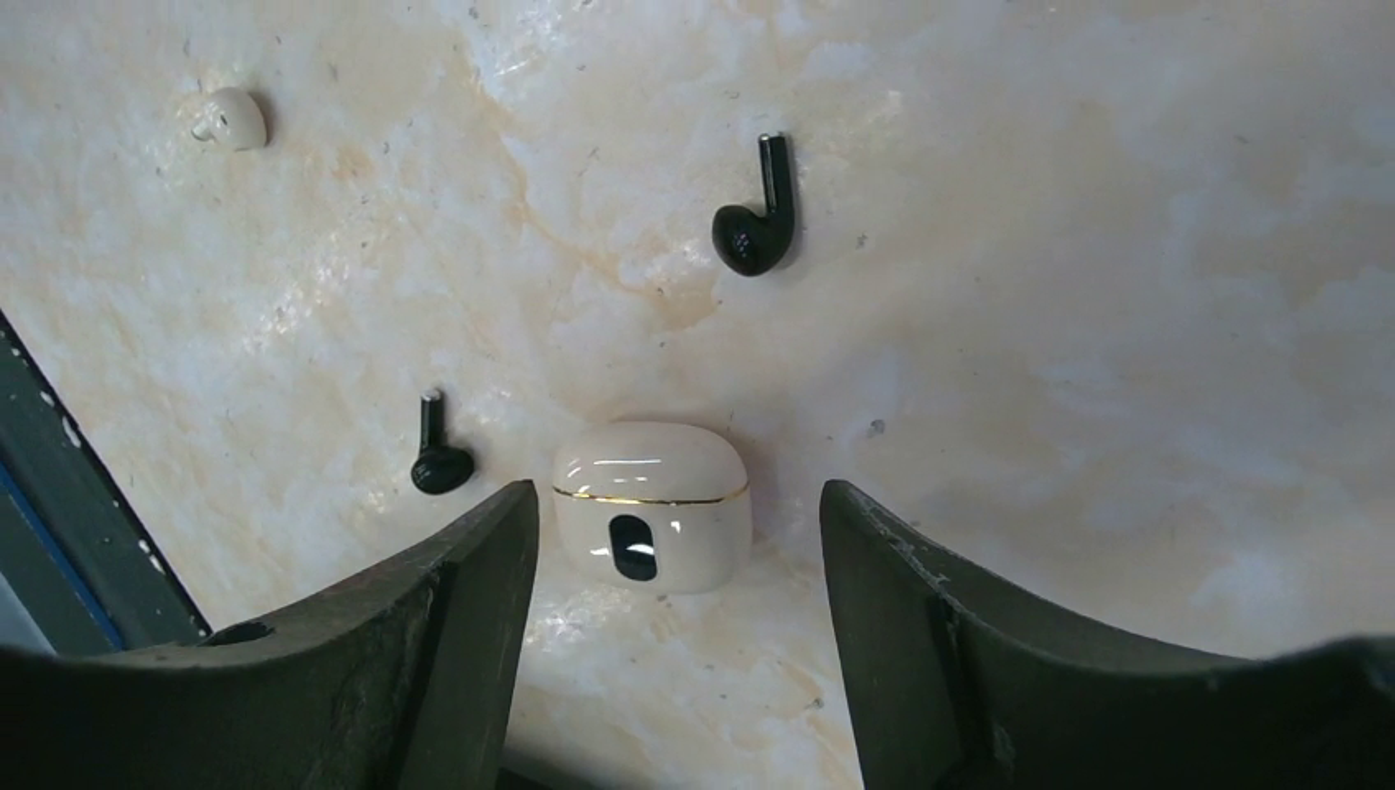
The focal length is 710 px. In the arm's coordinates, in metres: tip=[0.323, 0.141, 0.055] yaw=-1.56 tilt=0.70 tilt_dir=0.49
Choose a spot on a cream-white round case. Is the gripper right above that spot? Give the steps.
Cream-white round case: at (652, 486)
Going straight down, the gripper lands at: (722, 456)
Offset right in the image ≈ -0.015 m
Offset up in the image ≈ -0.007 m
Image right, in the arm's axes = (cos(yaw), sin(yaw)) = (cos(-1.56), sin(-1.56)) = (0.011, -1.000)
Image up, in the arm's axes = (-sin(yaw), cos(yaw)) = (1.000, 0.011)
Move = offset right × image right + offset up × image up = -0.015 × (0.011, -1.000) + (-0.007) × (1.000, 0.011) = (-0.007, 0.015) m
New position = tip + move = (0.323, 0.141) + (-0.007, 0.015) = (0.316, 0.156) m
Distance to move = √((-0.007)² + 0.015²) = 0.017 m
Lined up (within 0.02 m)? 0.017 < 0.02, so yes
